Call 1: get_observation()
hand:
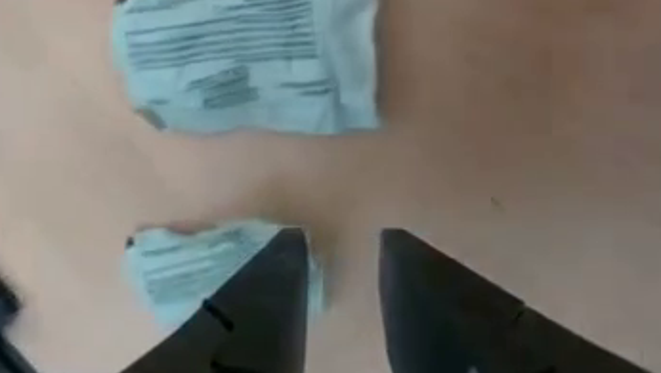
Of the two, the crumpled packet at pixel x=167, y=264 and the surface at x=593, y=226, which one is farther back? The crumpled packet at pixel x=167, y=264.
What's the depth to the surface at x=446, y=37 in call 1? Approximately 0.108 m.
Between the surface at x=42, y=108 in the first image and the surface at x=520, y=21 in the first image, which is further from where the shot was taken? The surface at x=42, y=108 in the first image.
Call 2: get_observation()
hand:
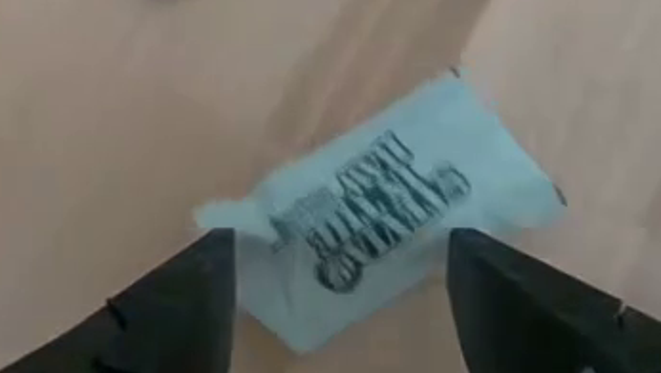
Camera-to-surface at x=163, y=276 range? Approximately 0.083 m.
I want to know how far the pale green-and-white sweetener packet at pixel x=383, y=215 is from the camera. Approximately 0.123 m.
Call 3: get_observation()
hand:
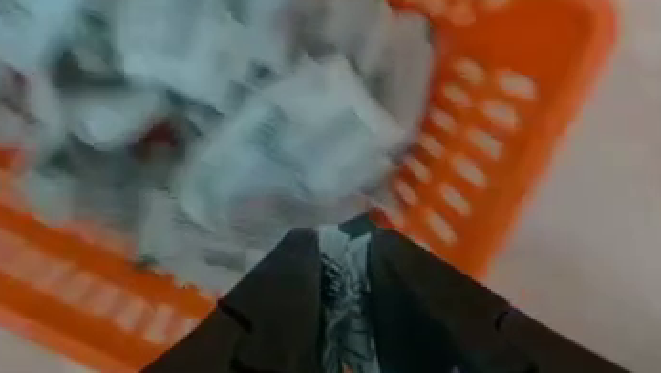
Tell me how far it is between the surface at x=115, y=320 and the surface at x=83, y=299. Approximately 0.009 m.
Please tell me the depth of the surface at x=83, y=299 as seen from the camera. Approximately 0.144 m.
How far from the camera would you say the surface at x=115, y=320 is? Approximately 0.144 m.
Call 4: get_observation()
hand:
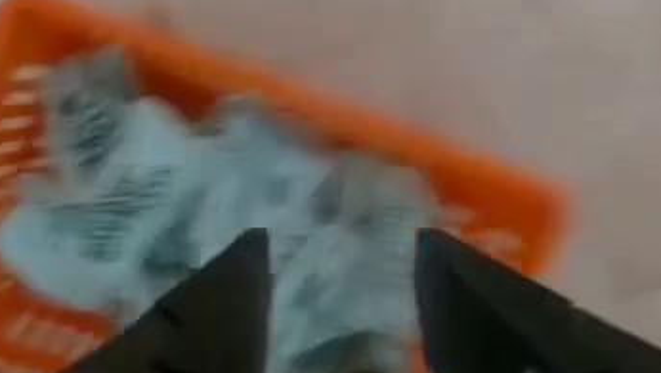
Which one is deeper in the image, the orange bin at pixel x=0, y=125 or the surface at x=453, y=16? The surface at x=453, y=16.
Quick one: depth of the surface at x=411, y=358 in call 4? Approximately 0.197 m.
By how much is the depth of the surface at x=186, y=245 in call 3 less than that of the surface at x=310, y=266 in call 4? 0.033 m.
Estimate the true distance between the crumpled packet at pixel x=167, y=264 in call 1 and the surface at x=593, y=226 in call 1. Approximately 0.092 m.
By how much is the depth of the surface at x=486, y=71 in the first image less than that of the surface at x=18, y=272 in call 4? 0.068 m.
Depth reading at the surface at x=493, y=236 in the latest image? Approximately 0.181 m.
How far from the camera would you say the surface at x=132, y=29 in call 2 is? Approximately 0.128 m.
